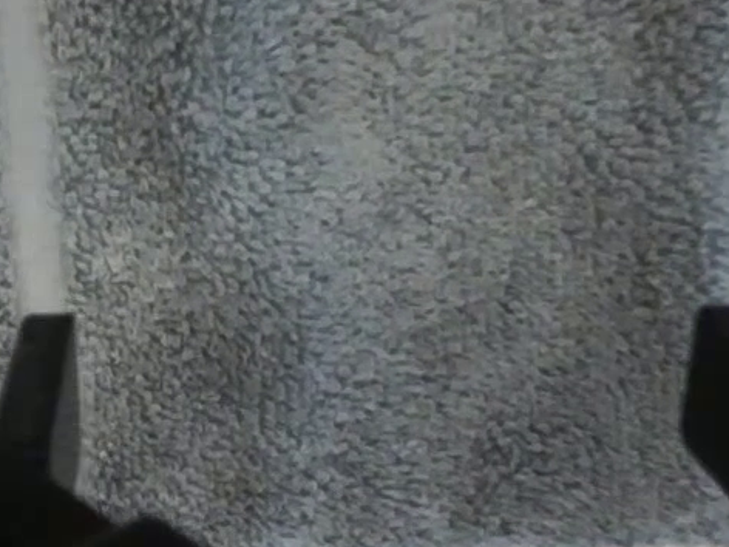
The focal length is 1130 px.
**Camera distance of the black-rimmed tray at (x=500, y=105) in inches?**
I don't see the black-rimmed tray anywhere in the frame.

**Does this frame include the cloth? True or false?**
true

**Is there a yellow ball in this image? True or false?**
false

